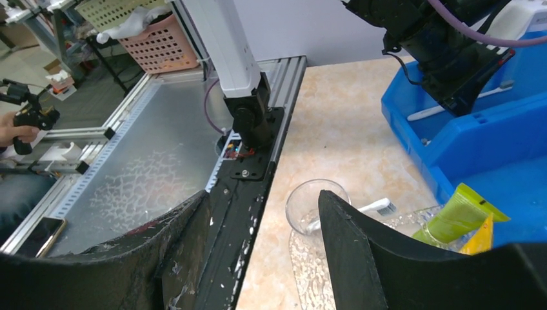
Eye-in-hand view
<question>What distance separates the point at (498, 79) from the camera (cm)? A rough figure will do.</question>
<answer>48</answer>
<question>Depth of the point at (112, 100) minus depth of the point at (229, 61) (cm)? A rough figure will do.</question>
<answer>226</answer>
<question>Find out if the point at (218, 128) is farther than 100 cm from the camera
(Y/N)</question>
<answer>N.</answer>
